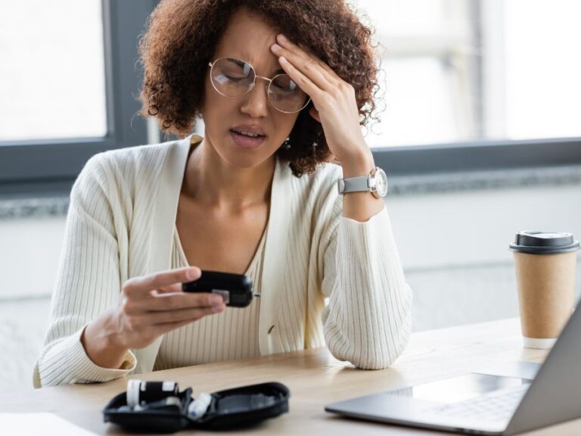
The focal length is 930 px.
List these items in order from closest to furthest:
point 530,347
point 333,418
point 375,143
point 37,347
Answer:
1. point 333,418
2. point 530,347
3. point 37,347
4. point 375,143

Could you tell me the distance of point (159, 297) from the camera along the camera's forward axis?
1.14 metres

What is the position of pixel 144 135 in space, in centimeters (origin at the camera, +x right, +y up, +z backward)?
(-39, 22, -250)

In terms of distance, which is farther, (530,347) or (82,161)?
(82,161)

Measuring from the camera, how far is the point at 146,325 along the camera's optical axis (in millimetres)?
1177

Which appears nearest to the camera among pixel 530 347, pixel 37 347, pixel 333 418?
pixel 333 418

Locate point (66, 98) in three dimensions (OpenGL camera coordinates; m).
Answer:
(-0.60, 0.32, -2.49)

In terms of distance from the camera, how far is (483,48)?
9.59 feet

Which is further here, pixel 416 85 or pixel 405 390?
pixel 416 85

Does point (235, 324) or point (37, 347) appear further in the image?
point (37, 347)

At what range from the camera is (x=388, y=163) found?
2719 mm

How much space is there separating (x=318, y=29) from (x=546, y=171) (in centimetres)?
145

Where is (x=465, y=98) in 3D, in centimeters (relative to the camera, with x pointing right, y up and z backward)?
(56, 38, -293)

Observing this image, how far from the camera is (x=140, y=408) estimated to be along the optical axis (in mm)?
1030

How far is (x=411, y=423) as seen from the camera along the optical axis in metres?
1.03

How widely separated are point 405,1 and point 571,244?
157cm

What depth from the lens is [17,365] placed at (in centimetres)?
236

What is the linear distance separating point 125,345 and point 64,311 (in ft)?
0.83

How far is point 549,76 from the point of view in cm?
299

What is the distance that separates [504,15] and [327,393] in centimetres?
204

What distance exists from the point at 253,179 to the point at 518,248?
1.67 feet

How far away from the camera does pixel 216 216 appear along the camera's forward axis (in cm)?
168

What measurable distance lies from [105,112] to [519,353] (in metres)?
1.47
